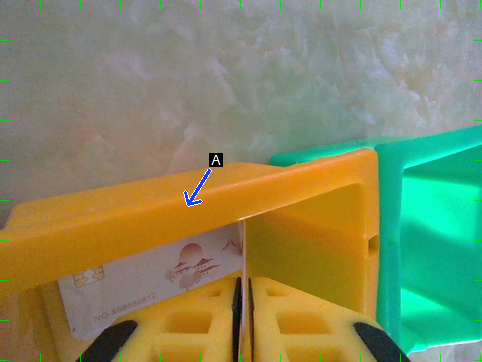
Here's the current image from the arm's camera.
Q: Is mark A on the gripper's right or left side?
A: Left
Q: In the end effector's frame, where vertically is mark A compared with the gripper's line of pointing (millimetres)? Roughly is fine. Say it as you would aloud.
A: Up: thirty-seven millimetres
